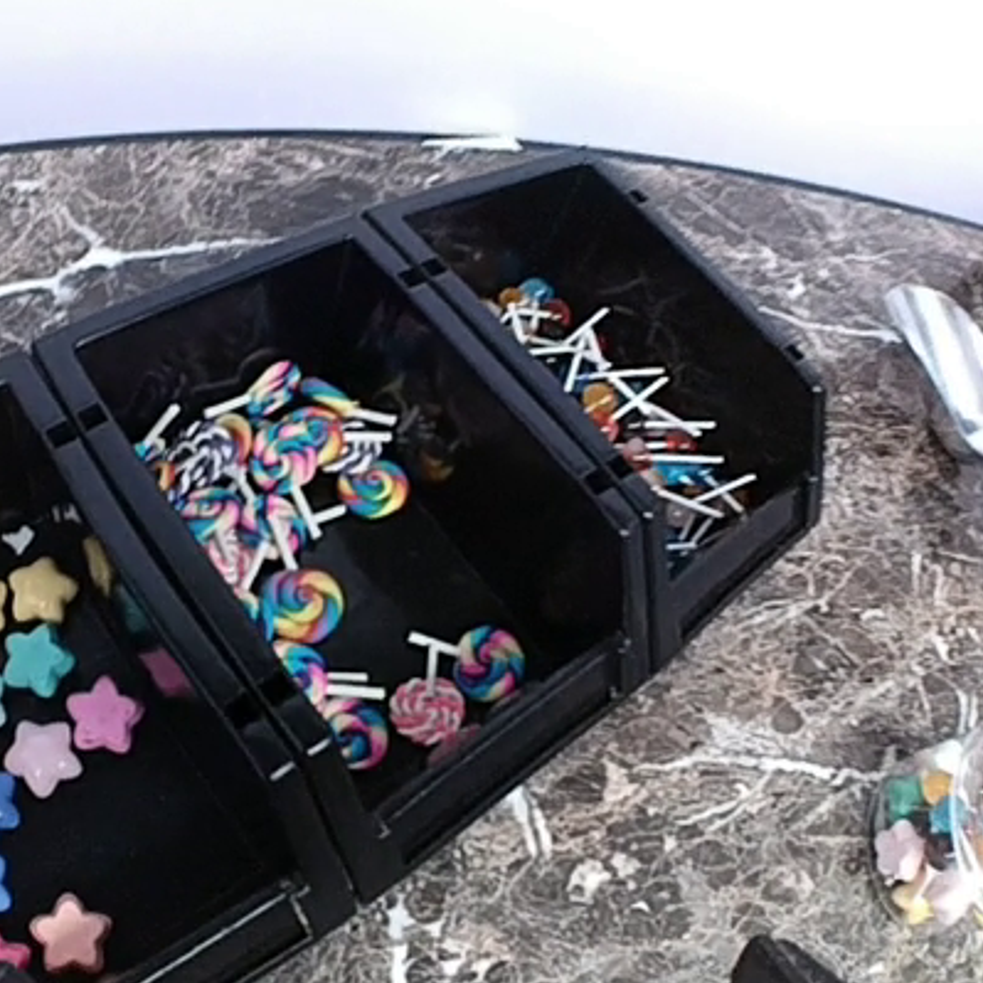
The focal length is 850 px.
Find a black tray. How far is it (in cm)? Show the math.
Pixel: (521, 545)
Edge pixels: (230, 265), (534, 766)
Size in the image = √((534 - 230)² + (766 - 265)²) = 586 px
Physical size ≈ 18.0 cm
Distance from the camera = focal length · physical size / size in the image = 850 · 18.0 / 586 = 26.1 cm
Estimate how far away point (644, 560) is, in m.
0.244
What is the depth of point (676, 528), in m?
0.326
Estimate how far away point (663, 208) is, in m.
0.442
